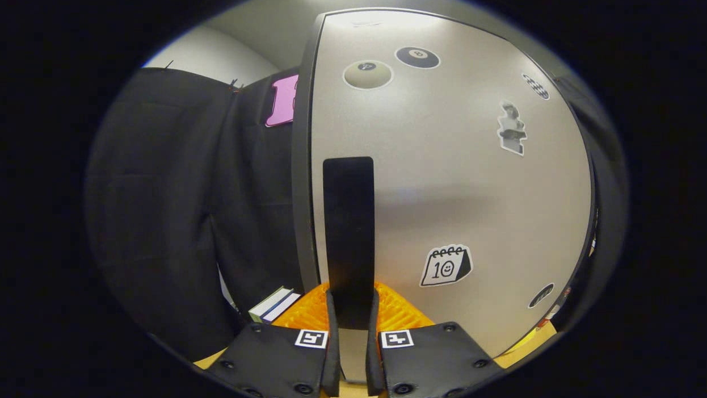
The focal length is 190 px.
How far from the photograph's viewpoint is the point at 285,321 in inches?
2.80

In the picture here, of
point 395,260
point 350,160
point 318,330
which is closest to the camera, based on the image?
point 318,330

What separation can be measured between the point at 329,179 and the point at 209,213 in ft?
2.800

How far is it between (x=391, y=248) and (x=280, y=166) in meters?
0.611

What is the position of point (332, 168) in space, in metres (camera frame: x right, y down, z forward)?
(-0.011, -0.019, 0.098)

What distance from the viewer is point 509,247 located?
113 millimetres

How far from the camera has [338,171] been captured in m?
0.098

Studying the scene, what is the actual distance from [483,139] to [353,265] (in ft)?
0.467

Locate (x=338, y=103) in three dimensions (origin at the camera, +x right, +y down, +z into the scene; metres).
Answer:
(-0.013, -0.090, 0.134)

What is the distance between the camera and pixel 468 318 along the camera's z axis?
0.126 metres

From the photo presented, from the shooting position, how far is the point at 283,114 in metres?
0.660

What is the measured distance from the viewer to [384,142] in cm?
12.9

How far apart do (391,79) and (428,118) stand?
54 millimetres

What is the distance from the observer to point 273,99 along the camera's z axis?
0.690 meters

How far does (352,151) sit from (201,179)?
2.811 ft

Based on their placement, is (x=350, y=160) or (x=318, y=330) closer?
(x=318, y=330)

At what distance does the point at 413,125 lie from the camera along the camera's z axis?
0.124m

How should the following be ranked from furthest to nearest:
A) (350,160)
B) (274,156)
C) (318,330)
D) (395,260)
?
(274,156), (395,260), (350,160), (318,330)

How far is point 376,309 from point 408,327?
24mm

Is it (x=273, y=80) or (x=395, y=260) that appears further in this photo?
(x=273, y=80)

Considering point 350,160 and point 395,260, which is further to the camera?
point 395,260

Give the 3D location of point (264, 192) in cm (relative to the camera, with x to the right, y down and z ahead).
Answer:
(-33.3, -3.3, 64.3)

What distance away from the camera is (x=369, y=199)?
0.318 ft
